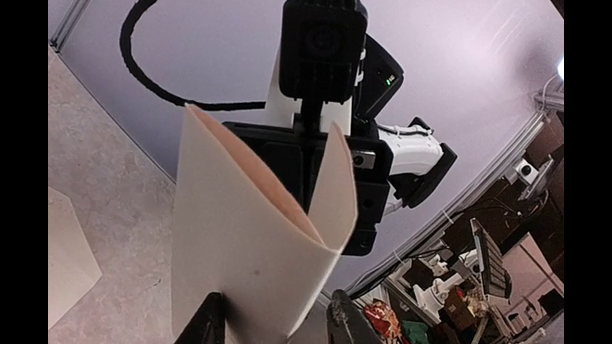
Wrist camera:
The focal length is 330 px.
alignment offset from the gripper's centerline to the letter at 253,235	Left: 6 mm, then up: 32 mm
